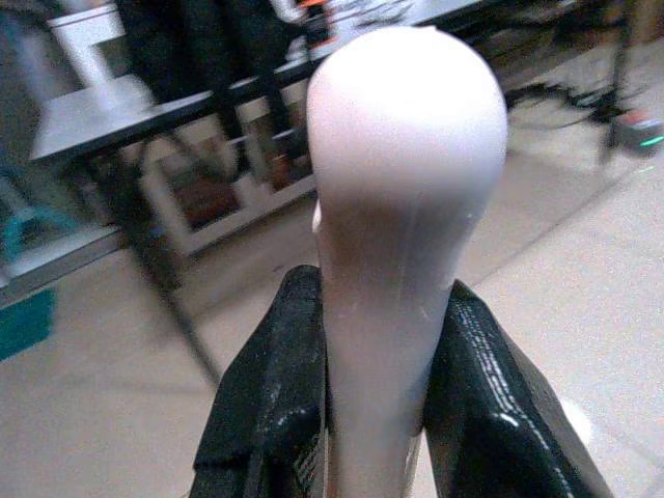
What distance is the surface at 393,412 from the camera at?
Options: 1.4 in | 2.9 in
2.9 in
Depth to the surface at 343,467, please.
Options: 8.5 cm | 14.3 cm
8.5 cm
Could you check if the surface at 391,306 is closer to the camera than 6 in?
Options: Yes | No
Yes
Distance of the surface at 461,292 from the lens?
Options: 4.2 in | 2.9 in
2.9 in
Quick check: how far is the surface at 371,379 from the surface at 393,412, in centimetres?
1.0 cm.
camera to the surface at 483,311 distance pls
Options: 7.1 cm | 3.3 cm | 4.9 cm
7.1 cm
